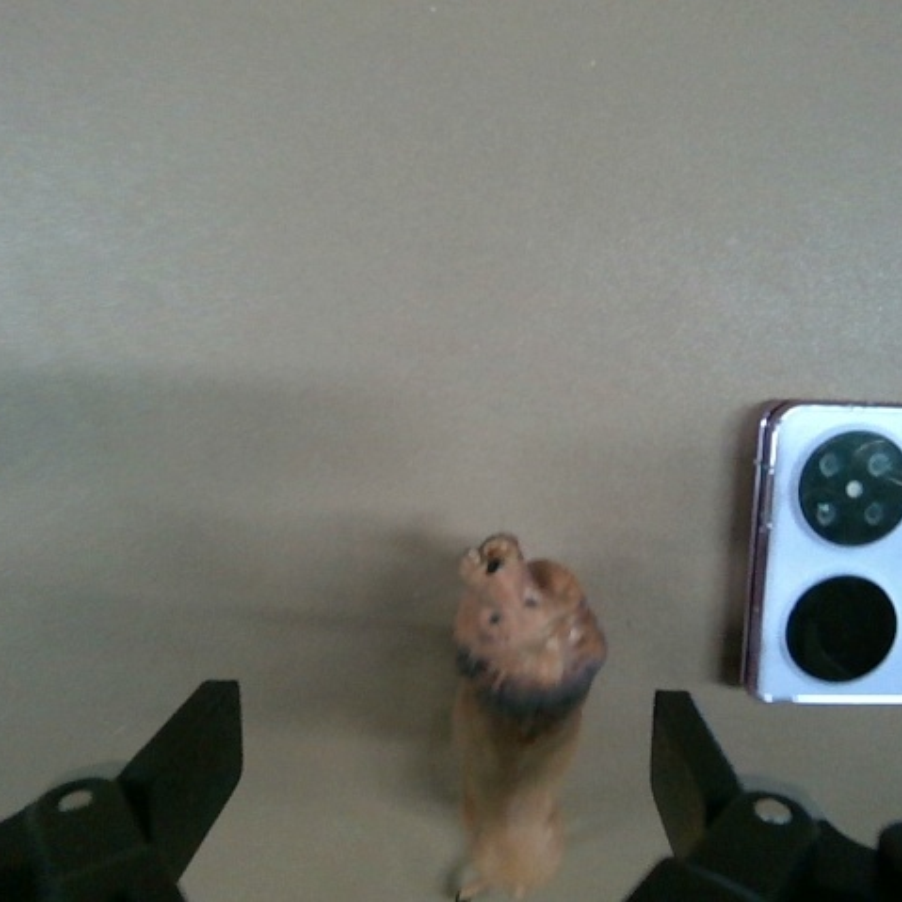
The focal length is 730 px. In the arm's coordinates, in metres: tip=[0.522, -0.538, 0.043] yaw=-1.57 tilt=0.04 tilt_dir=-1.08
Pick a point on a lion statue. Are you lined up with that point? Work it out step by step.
Lion statue: pixel (518, 725)
Where the gripper would land: (448, 719)
Offset right in the picture: about 0.015 m
Offset up in the picture: about 0.009 m
Picture right, in the arm's axes = (cos(yaw), sin(yaw)) = (cos(-1.57), sin(-1.57)) = (0.001, -1.000)
Picture up, in the arm's axes = (-sin(yaw), cos(yaw)) = (1.000, 0.001)
Move = offset right * picture right + offset up * picture up = 0.015 * (0.001, -1.000) + 0.009 * (1.000, 0.001) = (0.009, -0.015) m
New position = tip + move = (0.522, -0.538) + (0.009, -0.015) = (0.531, -0.553) m
Length of the move = sqrt(0.009^2 + (-0.015)^2) = 0.017 m
Lined up (within 0.02 m)? 0.017 < 0.02, so yes
